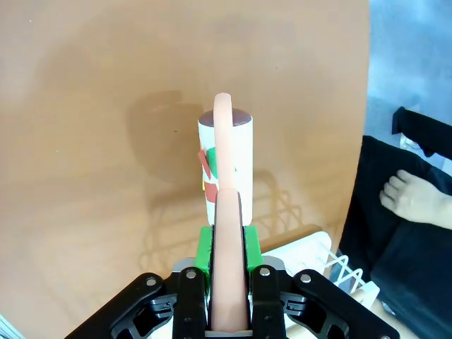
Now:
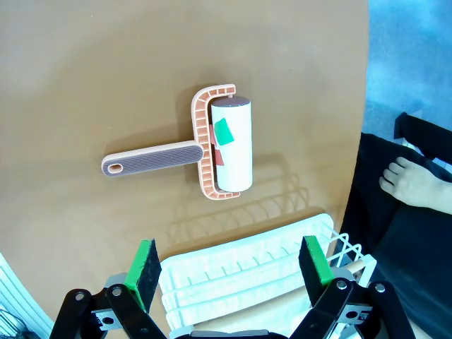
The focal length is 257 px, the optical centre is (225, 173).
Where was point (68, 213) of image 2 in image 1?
[28, 245]
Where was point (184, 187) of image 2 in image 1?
[152, 214]
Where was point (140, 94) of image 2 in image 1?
[88, 109]
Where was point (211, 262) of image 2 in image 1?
hidden
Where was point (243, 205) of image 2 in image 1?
hidden
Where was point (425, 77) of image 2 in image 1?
[422, 70]
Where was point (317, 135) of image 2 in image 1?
[311, 145]
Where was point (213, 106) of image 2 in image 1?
moved
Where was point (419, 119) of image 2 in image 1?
[417, 114]
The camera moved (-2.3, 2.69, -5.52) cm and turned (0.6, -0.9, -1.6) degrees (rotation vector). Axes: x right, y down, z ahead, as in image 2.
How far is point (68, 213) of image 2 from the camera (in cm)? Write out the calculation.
Match in image 1: (28, 245)
Lens distortion: too large to triangulate
Depth: about 27.7 cm
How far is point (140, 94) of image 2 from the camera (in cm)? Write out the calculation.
Match in image 1: (88, 109)
Lens distortion: too large to triangulate
Depth: about 25.1 cm
